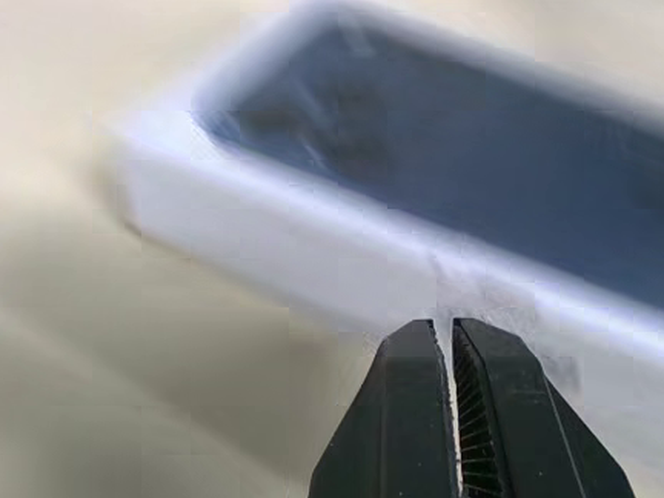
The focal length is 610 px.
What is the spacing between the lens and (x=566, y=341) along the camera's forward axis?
10.0 centimetres

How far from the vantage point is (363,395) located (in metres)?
0.075

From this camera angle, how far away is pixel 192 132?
12.4cm

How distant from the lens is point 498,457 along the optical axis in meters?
0.062

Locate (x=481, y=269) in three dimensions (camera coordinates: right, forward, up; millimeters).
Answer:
(25, 101, -4)

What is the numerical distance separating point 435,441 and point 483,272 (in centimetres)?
4.2

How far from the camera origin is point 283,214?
0.380ft

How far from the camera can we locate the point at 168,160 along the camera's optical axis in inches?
4.50

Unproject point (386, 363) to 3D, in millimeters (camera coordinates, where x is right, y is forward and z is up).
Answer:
(7, 76, -15)

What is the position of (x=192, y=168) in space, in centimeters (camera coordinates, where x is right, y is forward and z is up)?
(-2.7, 12.3, 1.6)

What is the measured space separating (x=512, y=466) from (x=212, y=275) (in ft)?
0.291

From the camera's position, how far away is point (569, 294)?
0.100 meters

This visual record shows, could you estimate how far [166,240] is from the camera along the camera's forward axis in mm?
136

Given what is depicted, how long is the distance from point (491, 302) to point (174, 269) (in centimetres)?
7.1

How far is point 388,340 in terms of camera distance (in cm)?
8.4
